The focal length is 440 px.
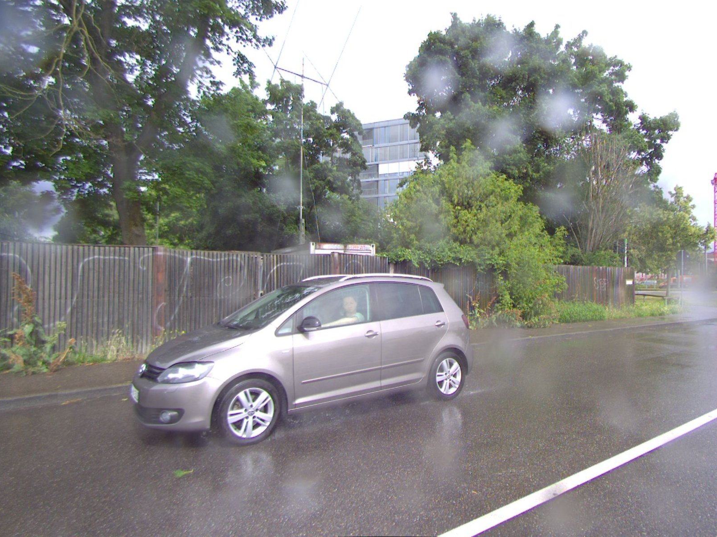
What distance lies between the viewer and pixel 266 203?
88.7 ft

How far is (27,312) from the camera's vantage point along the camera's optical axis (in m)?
7.71

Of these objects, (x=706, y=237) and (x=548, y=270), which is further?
(x=706, y=237)

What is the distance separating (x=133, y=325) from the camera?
8.78 metres

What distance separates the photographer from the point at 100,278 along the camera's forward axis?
8.51 meters

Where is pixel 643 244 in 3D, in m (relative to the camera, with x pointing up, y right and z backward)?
(1.94, 23.88, -35.41)

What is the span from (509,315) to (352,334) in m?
9.39

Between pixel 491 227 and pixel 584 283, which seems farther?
pixel 584 283

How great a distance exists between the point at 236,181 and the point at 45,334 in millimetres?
21937

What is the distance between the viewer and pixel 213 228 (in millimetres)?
30303

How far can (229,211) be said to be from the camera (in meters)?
32.3

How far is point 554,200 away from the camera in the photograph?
23471mm

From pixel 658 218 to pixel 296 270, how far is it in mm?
35495

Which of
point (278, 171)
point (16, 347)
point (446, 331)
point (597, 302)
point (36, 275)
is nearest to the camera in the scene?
point (446, 331)

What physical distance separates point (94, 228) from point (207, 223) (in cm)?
783

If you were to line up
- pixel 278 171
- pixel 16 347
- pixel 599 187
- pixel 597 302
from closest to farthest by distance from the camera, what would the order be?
pixel 16 347 → pixel 597 302 → pixel 599 187 → pixel 278 171

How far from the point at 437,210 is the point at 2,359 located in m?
13.7

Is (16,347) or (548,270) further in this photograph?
(548,270)

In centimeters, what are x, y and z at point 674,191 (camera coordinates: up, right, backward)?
(595, 2542, -3380)

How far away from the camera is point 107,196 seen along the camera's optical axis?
19.7 metres

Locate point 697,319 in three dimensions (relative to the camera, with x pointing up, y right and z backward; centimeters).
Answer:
(-193, 1344, -1659)

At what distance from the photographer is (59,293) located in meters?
8.16

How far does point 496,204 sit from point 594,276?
5069mm
